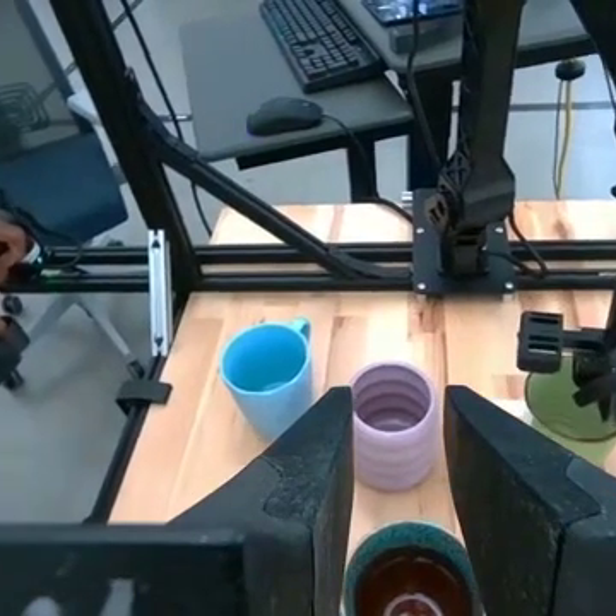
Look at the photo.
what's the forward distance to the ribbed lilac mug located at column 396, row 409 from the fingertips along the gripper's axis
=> In the gripper's forward direction, the gap from the tips to the ribbed lilac mug located at column 396, row 409 measures 36.7 cm.
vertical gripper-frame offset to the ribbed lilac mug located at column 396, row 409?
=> Looking through the wrist camera, the vertical separation between the gripper's forward line and the ribbed lilac mug located at column 396, row 409 is 21.9 cm down.
